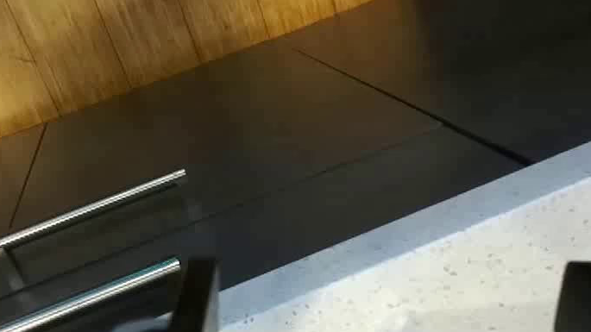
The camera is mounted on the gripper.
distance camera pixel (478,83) 574 mm
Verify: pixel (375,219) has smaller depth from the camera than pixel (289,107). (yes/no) yes
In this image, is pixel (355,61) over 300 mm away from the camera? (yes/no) yes
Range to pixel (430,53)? 714 mm
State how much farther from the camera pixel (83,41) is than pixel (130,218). 510 mm
